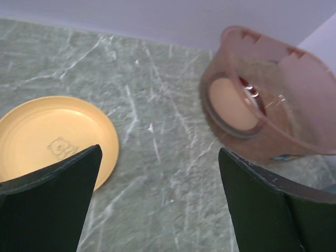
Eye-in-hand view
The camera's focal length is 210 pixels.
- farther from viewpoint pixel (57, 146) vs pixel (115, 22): pixel (115, 22)
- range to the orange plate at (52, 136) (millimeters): 373
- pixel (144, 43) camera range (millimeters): 592
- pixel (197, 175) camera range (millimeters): 457
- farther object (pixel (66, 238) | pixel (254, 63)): pixel (254, 63)
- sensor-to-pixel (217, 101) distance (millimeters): 534
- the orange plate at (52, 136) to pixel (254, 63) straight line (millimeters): 585
